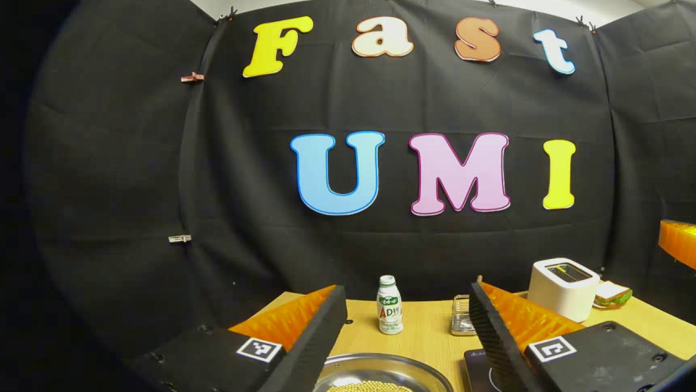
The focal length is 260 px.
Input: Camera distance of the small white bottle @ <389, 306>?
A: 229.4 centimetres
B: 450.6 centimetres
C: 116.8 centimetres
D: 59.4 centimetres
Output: D
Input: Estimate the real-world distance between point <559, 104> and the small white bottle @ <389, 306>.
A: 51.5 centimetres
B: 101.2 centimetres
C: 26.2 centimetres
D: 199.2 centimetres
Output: B
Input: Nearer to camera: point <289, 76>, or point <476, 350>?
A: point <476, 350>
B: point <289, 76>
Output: A
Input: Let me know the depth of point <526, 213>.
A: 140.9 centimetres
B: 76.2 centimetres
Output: B
